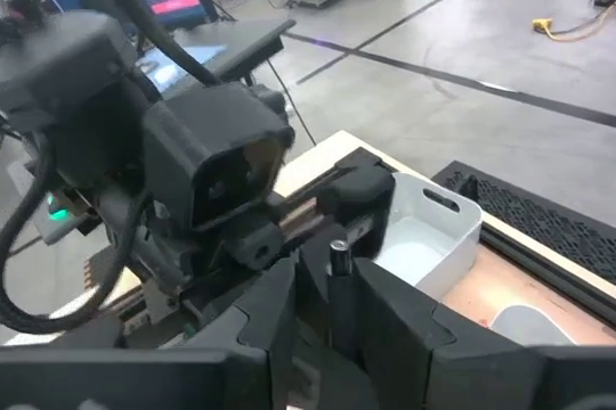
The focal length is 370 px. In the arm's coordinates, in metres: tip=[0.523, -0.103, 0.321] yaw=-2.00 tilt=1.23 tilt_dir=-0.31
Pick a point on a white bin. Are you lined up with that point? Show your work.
White bin: pixel (427, 254)
Spot straight below the gripper: (328, 280)
Gap right in the picture ~ 0.075 m
Gap up in the picture ~ 0.259 m
Picture right, in the arm's axes = (cos(yaw), sin(yaw)) = (cos(-2.00), sin(-2.00)) = (-0.416, -0.909)
Picture up, in the arm's axes = (-sin(yaw), cos(yaw)) = (0.909, -0.416)
Move = gap right * picture right + gap up * picture up = 0.075 * (-0.416, -0.909) + 0.259 * (0.909, -0.416) = (0.204, -0.176) m
Target = tip + move = (0.523, -0.103) + (0.204, -0.176) = (0.727, -0.279) m
Distance to move = sqrt(0.204**2 + (-0.176)**2) = 0.269 m
Lined up (within 0.02 m)? 0.269 >= 0.02, so no
